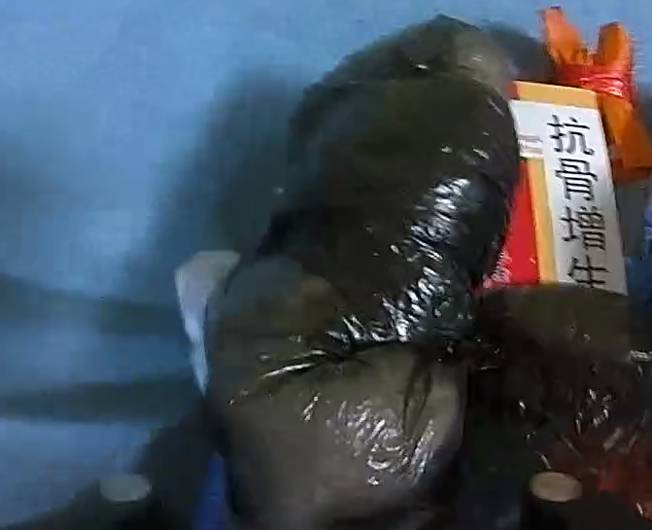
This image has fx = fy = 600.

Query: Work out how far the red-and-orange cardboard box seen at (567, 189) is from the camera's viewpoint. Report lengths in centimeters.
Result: 13.7 cm
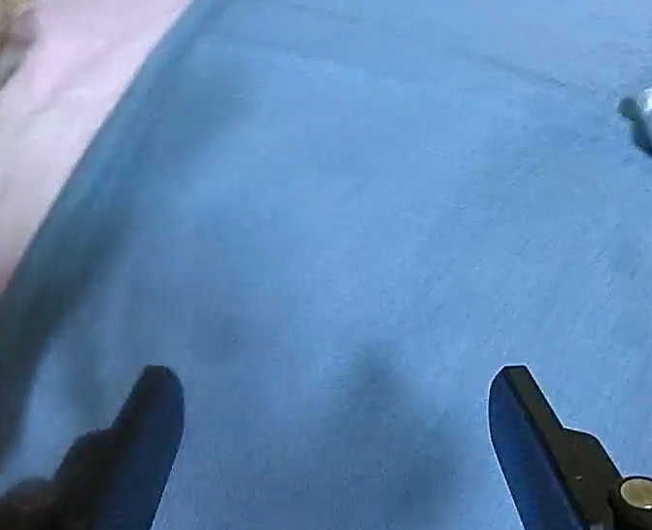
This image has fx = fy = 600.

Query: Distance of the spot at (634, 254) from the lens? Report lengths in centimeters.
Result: 21.1 cm
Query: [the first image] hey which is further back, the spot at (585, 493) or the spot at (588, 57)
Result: The spot at (588, 57)
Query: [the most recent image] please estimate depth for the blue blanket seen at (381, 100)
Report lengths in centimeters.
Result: 26.6 cm
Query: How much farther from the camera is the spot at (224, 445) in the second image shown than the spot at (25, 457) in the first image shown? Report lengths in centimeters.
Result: 4.7 cm
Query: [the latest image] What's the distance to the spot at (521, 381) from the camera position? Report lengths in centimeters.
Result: 10.6 cm
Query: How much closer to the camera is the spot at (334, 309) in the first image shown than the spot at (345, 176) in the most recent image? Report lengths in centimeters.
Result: 13.9 cm
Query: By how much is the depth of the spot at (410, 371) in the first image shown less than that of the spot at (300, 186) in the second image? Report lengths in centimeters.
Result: 13.8 cm
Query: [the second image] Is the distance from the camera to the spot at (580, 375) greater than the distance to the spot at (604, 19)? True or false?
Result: False
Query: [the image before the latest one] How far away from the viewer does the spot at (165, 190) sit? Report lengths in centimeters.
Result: 16.4 cm
